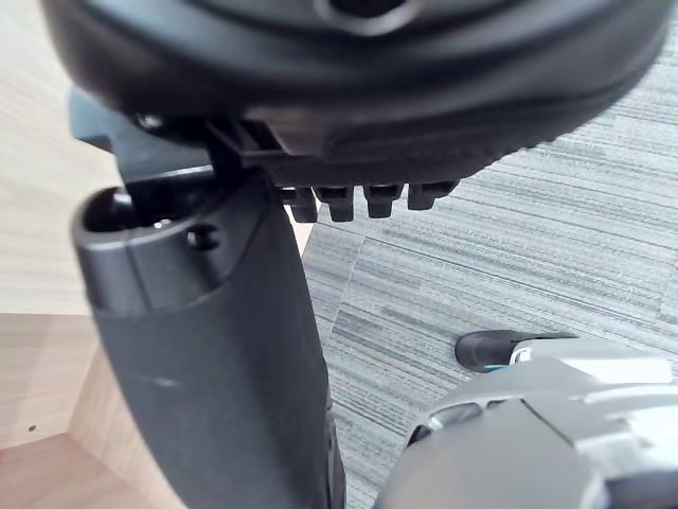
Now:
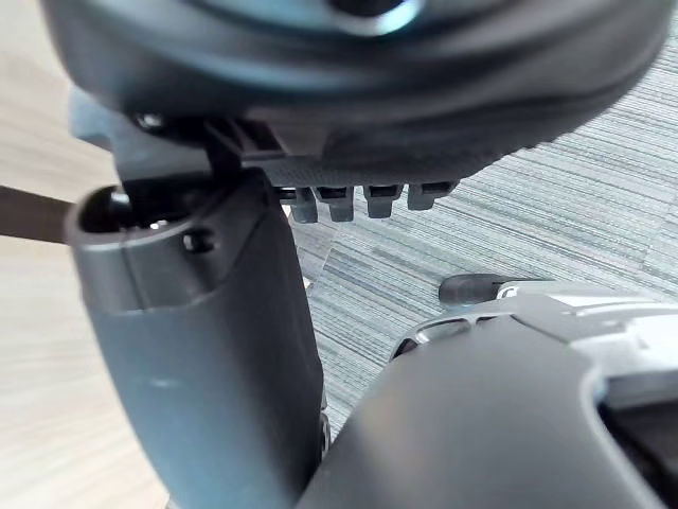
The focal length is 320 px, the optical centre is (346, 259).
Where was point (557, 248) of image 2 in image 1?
[571, 300]
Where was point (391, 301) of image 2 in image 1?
[406, 363]
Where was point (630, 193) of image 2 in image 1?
[636, 242]
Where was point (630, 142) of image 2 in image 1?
[628, 192]
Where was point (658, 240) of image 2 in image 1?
[671, 287]
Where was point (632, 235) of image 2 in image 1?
[644, 284]
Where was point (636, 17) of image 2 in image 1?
on the gripper
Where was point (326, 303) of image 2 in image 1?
[338, 368]
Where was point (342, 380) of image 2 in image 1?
[360, 453]
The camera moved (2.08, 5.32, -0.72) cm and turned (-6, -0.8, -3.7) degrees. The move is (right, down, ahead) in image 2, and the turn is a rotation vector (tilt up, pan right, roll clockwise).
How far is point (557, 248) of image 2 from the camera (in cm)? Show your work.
Match in image 1: (571, 300)
Lens distortion: small
Without the rotation = (571, 300) rotated by (6, 0.8, 3.7) degrees = (573, 281)
Disparity in y = 281 − 248 = 33 px
Pixels from centre = 281 − 259 = 22 px
Depth = (focal length × move down − pixels from centre × move ahead) ÷ disparity = (320 × 5.32 − 22 × (-0.72)) ÷ 33 = (1702.4 − (-15.84)) ÷ 33 = 1718.24 ÷ 33 = 52.1 cm
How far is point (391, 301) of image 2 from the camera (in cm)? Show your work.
Match in image 1: (406, 363)
Lens distortion: small
Without the rotation = (406, 363) rotated by (6, 0.8, 3.7) degrees = (403, 331)
Disparity in y = 331 − 301 = 30 px
Pixels from centre = 331 − 259 = 72 px
Depth = (focal length × move down − pixels from centre × move ahead) ÷ disparity = (320 × 5.32 − 72 × (-0.72)) ÷ 30 = (1702.4 − (-51.84)) ÷ 30 = 1754.24 ÷ 30 = 58.5 cm
